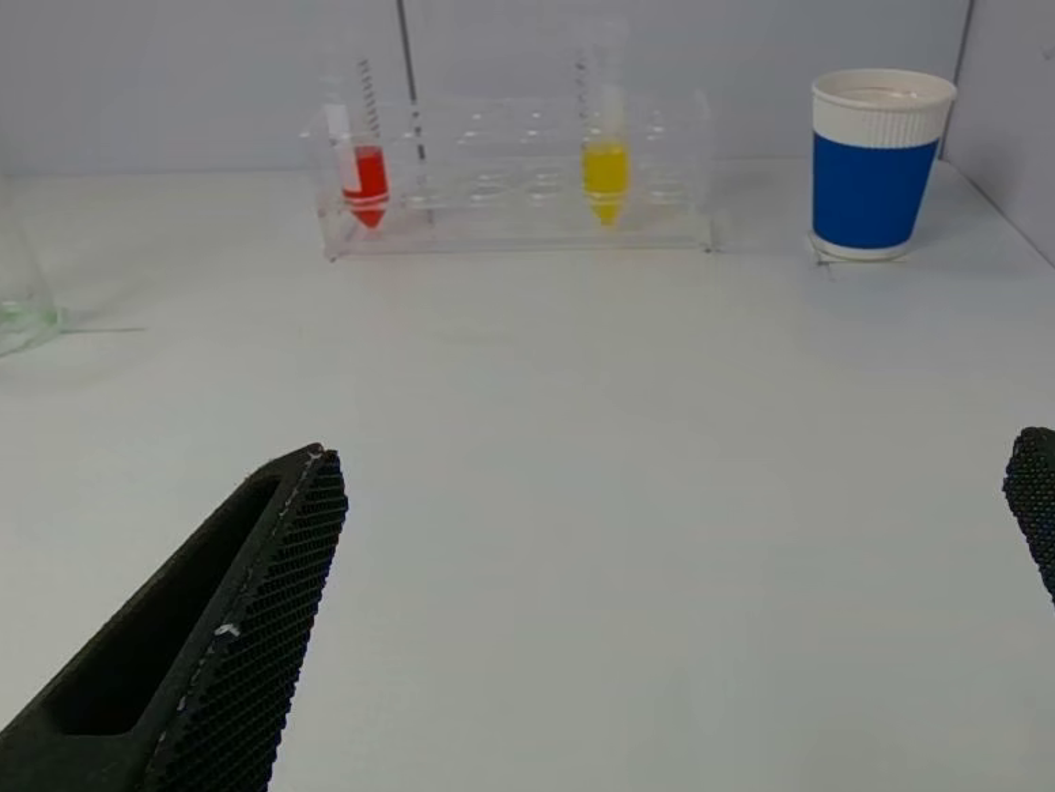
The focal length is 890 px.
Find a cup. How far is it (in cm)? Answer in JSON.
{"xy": [881, 106], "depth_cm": 46.0}
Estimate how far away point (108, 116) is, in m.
0.659
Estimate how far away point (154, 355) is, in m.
0.452
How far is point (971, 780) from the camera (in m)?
0.248
